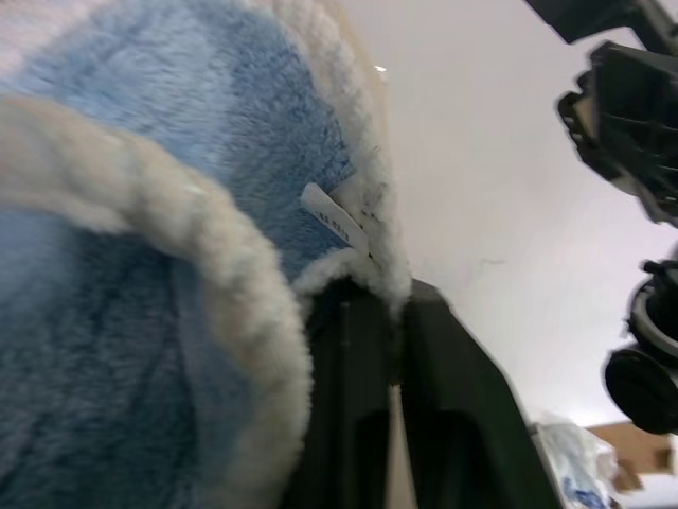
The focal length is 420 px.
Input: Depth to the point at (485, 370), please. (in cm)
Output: Roughly 6.7 centimetres from the viewpoint.
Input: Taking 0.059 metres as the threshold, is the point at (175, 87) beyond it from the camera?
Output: Yes.
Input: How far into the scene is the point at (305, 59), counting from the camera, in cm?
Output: About 9.0 centimetres from the camera.
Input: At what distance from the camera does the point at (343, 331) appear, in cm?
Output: It's about 6.5 centimetres away.
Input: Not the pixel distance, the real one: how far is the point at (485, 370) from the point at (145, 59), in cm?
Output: Around 8.6 centimetres.
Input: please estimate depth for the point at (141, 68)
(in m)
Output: The camera is 0.083 metres from the point at (141, 68).
